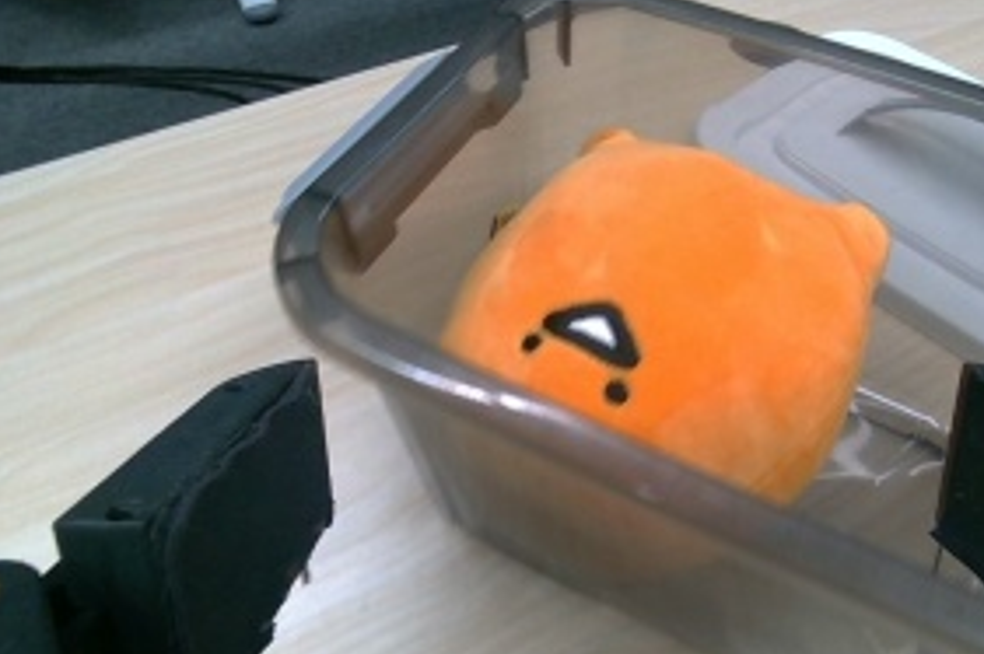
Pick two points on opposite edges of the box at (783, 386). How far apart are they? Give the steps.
Real size ≈ 19.4 cm
Edges: (695, 646), (894, 63)
Size in the image = √((894 - 695)² + (646 - 63)²) = 616 px
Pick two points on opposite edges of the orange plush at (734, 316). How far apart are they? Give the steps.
Real size ≈ 10.9 cm
Edges: (517, 217), (855, 371)
Size in the image = √((855 - 517)² + (371 - 217)²) = 371 px
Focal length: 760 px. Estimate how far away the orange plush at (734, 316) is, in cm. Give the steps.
Distance from the camera = focal length × real size / size in the image = 760 × 10.9 / 371 = 22.3 cm
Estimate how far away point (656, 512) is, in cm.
15.4
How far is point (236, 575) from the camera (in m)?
0.071
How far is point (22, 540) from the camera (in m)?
0.266
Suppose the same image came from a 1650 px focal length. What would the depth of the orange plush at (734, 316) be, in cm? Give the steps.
Distance from the camera = focal length × real size / size in the image = 1650 × 10.9 / 371 = 48.5 cm
